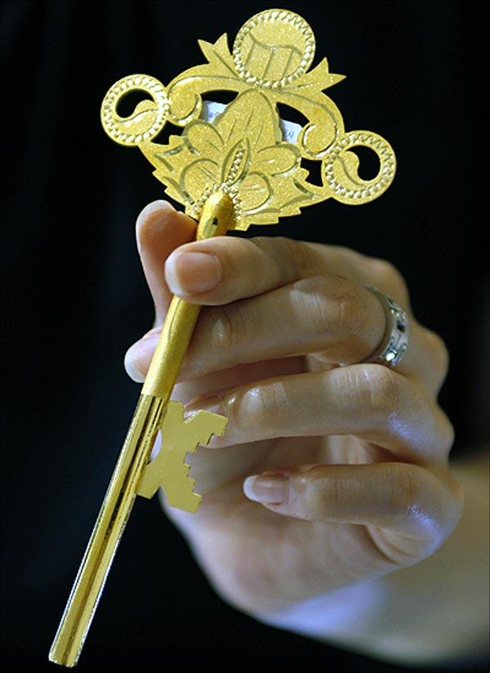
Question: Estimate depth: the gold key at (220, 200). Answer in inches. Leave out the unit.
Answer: 13

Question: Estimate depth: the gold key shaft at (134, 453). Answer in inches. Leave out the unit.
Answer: 13

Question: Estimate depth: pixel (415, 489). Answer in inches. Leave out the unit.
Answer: 15

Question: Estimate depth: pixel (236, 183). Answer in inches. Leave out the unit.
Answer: 13

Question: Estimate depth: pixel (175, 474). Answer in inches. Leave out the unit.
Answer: 13

